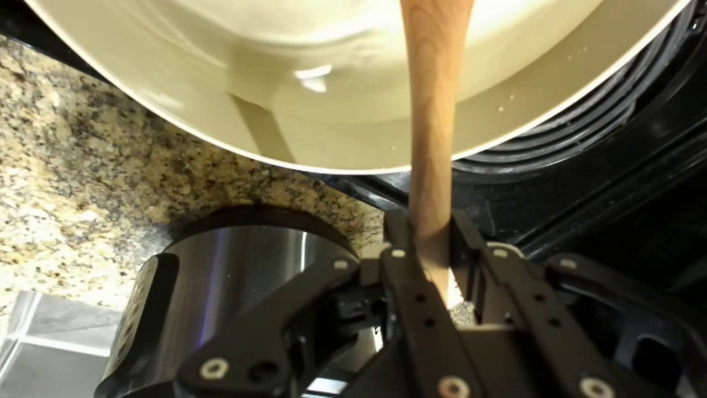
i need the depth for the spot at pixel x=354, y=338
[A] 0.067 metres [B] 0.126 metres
B
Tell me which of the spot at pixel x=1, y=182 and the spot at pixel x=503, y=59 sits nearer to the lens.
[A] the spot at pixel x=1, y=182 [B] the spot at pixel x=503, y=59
B
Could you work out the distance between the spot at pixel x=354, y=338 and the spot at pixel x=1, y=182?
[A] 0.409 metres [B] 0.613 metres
A
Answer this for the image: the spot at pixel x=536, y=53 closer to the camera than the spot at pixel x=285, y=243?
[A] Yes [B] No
A
